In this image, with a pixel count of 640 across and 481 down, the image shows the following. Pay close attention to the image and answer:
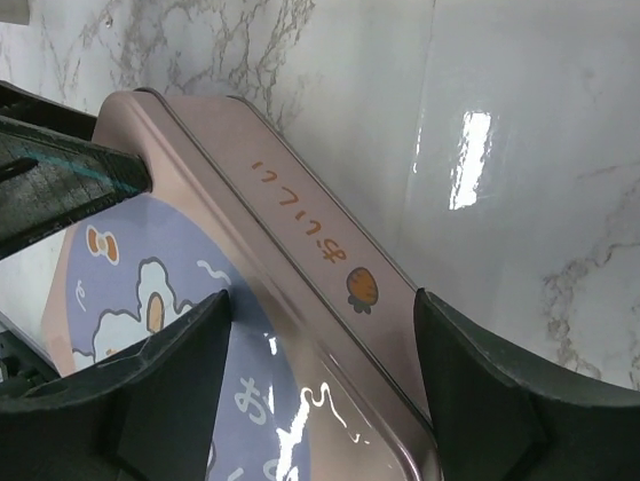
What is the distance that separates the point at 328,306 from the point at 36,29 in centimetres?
31.8

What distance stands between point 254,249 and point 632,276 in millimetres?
113

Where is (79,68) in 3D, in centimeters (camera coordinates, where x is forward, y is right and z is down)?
(29.1, -15.6, -11.2)

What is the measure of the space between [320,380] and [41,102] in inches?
6.97

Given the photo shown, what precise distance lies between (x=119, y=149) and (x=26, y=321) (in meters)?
0.38

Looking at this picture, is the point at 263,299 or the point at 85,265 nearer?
the point at 263,299

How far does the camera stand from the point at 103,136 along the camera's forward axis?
176 millimetres

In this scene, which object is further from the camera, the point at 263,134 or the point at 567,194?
the point at 263,134

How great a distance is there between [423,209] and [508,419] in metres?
0.10

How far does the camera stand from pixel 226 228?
0.14m

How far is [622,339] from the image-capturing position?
13.3 centimetres

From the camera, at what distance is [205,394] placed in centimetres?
11.6

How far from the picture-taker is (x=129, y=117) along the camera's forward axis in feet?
0.53

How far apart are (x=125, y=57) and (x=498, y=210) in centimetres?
22.5

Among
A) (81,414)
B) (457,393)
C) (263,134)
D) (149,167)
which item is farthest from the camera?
(263,134)

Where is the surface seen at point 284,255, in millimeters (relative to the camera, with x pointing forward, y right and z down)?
(144, -11, 5)

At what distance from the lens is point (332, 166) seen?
186mm

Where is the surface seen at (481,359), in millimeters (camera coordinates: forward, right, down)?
(88, 32, 23)

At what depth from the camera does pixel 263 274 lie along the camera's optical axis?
13.6 cm

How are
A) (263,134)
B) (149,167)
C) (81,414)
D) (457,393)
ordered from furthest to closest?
(263,134) > (149,167) > (457,393) > (81,414)

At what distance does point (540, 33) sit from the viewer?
13.0cm

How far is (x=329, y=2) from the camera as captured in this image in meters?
0.17
